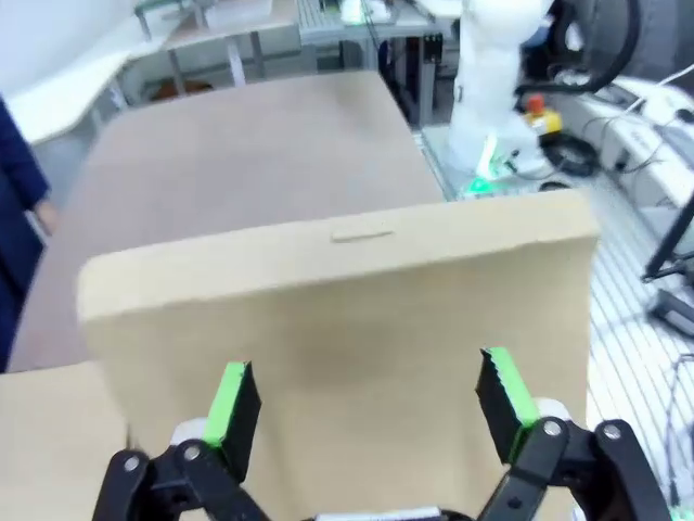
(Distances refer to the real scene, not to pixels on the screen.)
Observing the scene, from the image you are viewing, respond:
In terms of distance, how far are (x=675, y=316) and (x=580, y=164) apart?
40.9cm

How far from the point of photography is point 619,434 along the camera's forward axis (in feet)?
0.26

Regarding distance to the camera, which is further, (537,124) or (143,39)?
(143,39)

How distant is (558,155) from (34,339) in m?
1.00

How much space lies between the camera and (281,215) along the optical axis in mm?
497

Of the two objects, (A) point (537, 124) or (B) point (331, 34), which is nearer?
(A) point (537, 124)

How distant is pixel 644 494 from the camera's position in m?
0.06

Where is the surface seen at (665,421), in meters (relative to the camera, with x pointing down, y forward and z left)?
(0.228, 0.406, -0.467)

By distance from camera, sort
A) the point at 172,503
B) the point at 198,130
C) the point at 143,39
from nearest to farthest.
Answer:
the point at 172,503, the point at 198,130, the point at 143,39

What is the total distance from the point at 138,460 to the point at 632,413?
1.951 ft

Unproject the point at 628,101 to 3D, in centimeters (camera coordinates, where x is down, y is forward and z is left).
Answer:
(-47.2, 85.0, -80.7)

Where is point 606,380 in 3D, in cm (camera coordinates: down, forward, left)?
(16.4, 46.3, -37.4)

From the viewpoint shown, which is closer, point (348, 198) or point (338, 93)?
point (348, 198)

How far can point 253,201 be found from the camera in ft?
1.70

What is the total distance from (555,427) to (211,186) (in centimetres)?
54.6

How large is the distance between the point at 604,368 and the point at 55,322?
2.472 ft

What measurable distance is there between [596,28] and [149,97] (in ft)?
10.76

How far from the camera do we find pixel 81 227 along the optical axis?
0.51 m

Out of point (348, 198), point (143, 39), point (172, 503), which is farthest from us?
point (143, 39)

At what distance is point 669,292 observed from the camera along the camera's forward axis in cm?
50.9

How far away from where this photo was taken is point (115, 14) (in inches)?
83.36

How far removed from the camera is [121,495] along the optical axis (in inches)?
2.83

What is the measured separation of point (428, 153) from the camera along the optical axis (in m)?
0.79
